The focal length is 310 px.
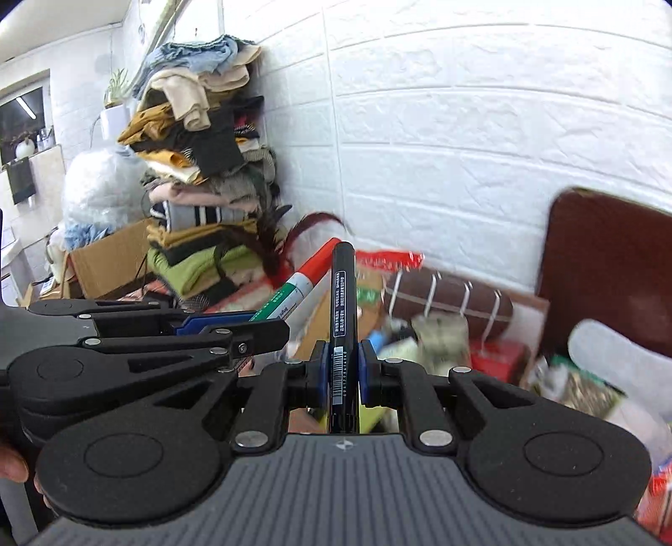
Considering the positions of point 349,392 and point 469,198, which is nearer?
point 349,392

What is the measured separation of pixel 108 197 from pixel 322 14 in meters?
0.82

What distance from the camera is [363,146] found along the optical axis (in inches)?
17.00

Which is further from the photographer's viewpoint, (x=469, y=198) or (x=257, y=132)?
(x=257, y=132)

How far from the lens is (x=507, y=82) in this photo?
25.5cm

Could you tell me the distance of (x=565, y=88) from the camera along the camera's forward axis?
0.21 meters

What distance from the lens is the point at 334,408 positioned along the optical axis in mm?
113

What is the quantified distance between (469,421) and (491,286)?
315mm

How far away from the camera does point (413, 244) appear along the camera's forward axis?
0.44 meters

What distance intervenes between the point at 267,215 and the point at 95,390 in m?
0.51

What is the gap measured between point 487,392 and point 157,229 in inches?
27.35

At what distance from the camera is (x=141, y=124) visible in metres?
0.44

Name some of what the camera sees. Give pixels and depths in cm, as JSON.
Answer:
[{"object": "brown roll", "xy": [449, 303], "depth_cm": 32.8}, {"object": "black marker", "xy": [343, 318], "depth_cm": 14.0}]

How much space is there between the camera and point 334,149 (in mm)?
472

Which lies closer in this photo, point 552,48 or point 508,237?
point 552,48

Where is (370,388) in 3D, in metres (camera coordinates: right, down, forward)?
(0.008, 0.037, 0.095)

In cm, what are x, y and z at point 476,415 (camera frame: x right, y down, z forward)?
(3.0, 3.3, 6.2)

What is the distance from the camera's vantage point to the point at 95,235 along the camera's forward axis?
72.7 centimetres
